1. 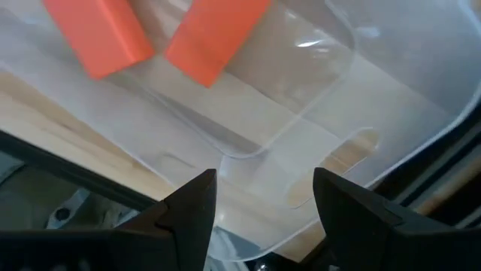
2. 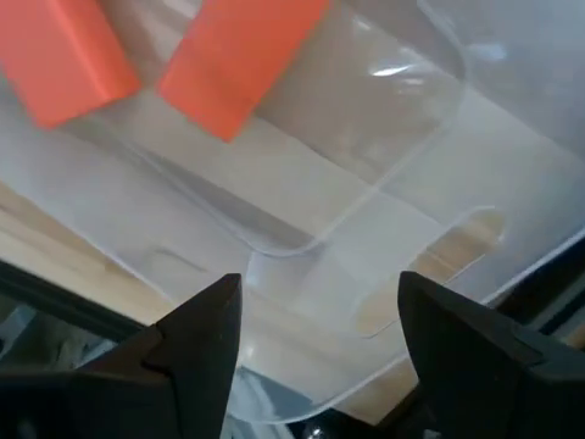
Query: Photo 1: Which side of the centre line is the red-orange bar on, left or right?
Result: left
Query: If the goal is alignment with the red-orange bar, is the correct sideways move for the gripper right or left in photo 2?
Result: left
